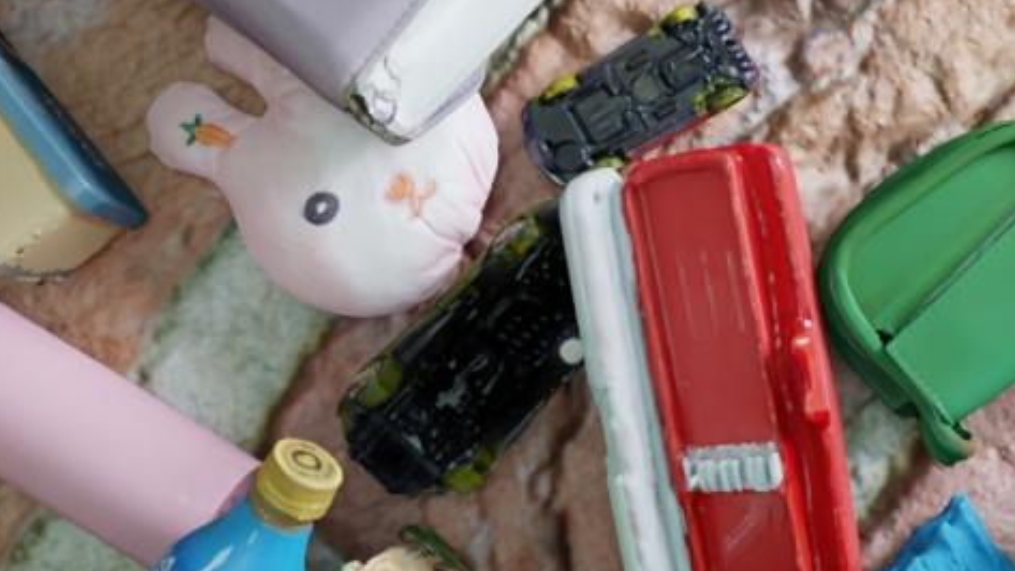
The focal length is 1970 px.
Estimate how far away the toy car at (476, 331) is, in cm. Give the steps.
Edges: (349, 457), (564, 242)
True size: about 13.2 cm
Size in pixels = sqrt((564 - 349)^2 + (457 - 242)^2) = 304 px
Depth = focal length * true size / size in pixels = 1970 * 13.2 / 304 = 85.5 cm
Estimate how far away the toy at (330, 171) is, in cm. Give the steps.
Edges: (145, 126), (482, 223)
True size: about 15.3 cm
Size in pixels = sqrt((482 - 145)^2 + (223 - 126)^2) = 351 px
Depth = focal length * true size / size in pixels = 1970 * 15.3 / 351 = 85.9 cm
